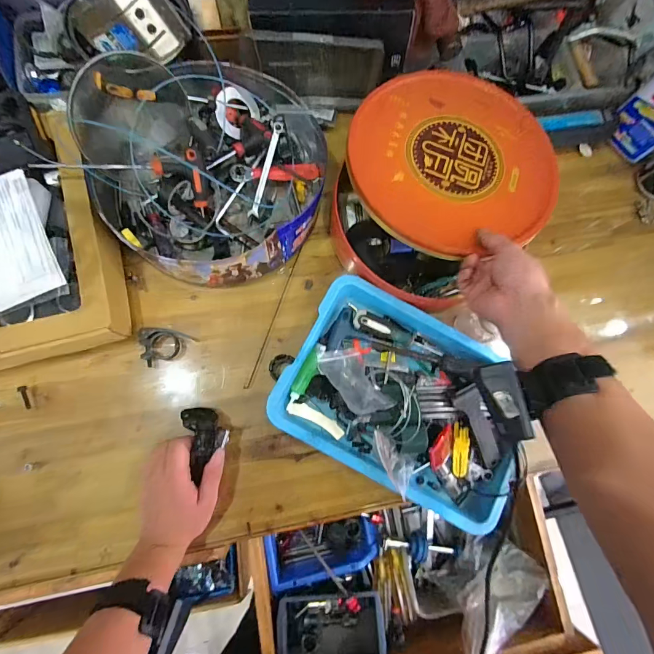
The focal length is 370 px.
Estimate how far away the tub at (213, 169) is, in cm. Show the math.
Edges: (75, 143), (326, 143)
Actual size ≈ 34.8 cm
Size in pixels = 326 - 75 = 251 px
Depth = focal length × actual size / size in pixels = 370 × 34.8 / 251 = 51.3 cm
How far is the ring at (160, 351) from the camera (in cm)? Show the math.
Edges: (140, 357), (198, 339)
Actual size ≈ 8.1 cm
Size in pixels = √((198 - 140)² + (357 - 339)²) = 61 px
Depth = focal length × actual size / size in pixels = 370 × 8.1 / 61 = 49.1 cm
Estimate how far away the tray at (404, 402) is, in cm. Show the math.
Edges: (280, 373), (507, 498)
Actual size ≈ 34.0 cm
Size in pixels = √((507 - 280)² + (498 - 373)²) = 259 px
Depth = focal length × actual size / size in pixels = 370 × 34.0 / 259 = 48.6 cm
